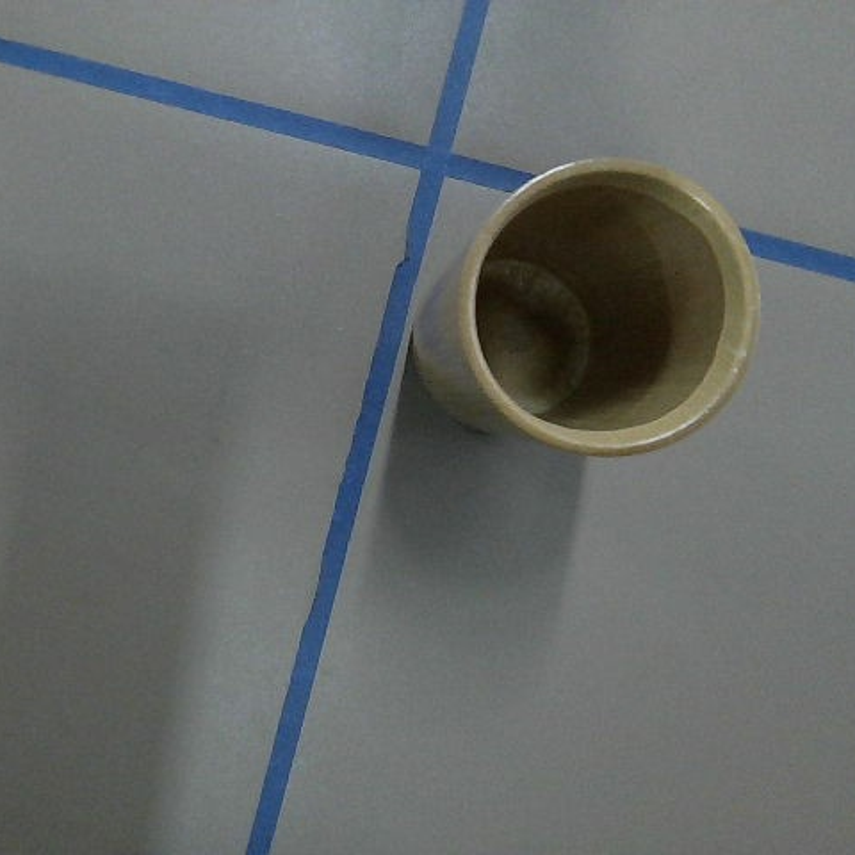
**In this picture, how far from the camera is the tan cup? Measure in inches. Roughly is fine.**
~13 in.

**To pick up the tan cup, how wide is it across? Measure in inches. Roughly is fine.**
~3 in.

